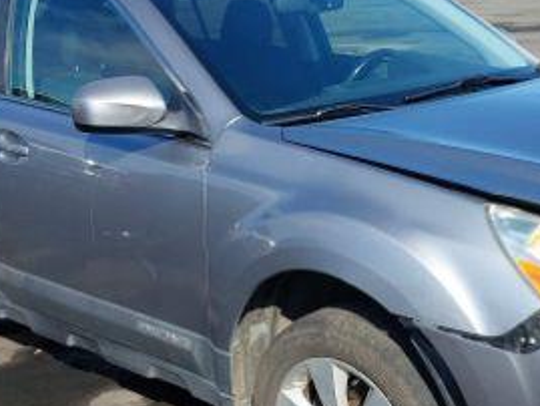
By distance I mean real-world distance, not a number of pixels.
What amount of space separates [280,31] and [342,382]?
4.48 feet

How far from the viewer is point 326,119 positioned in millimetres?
3305

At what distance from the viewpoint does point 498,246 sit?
2.60 metres

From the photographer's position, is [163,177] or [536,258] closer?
[536,258]

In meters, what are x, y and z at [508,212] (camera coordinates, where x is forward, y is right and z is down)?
(2.65, 0.61, 0.02)

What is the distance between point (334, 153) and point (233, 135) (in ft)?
1.24

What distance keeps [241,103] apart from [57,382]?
76.5 inches

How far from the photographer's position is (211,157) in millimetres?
3299

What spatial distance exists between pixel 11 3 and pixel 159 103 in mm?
1220

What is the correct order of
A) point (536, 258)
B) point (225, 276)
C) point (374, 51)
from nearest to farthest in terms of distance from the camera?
point (536, 258), point (225, 276), point (374, 51)

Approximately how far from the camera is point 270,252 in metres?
3.08

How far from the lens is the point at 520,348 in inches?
99.2

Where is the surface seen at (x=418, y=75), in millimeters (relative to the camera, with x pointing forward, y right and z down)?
(3795, 539, -462)

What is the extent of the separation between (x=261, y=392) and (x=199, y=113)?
0.90m

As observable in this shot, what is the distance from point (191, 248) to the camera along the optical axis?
11.1 feet

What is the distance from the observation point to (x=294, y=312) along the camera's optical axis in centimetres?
335

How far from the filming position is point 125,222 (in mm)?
3592

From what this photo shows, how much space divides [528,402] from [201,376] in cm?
133

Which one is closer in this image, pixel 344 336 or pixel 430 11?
pixel 344 336

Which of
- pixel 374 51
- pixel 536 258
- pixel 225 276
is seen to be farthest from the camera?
pixel 374 51

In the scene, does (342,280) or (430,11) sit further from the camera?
(430,11)

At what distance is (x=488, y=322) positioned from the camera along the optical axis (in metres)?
2.57

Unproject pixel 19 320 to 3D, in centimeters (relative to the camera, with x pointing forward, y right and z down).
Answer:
(442, -104, 49)
